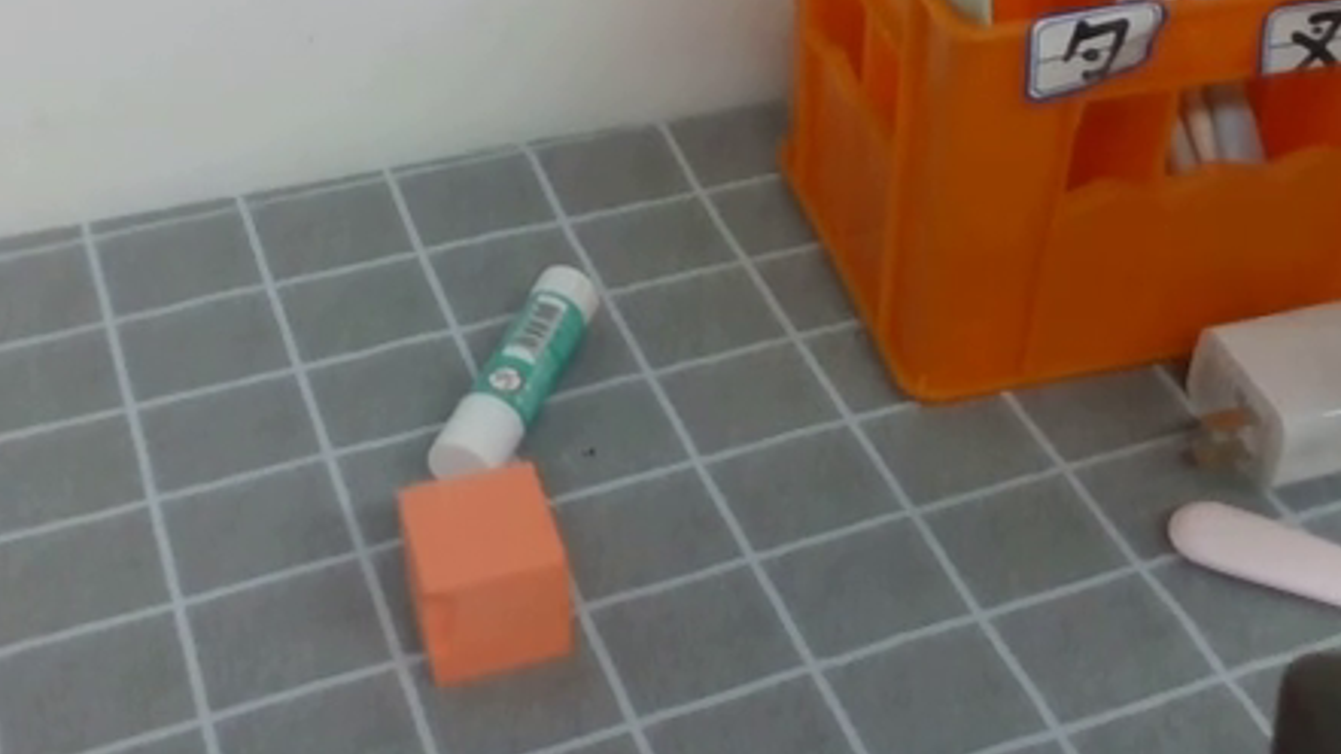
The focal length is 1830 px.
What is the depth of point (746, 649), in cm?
48.3
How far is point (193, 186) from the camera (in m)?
0.629
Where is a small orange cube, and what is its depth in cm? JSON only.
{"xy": [481, 539], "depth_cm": 46.2}
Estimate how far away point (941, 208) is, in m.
0.506
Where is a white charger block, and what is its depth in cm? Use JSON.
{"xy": [1327, 390], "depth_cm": 52.3}
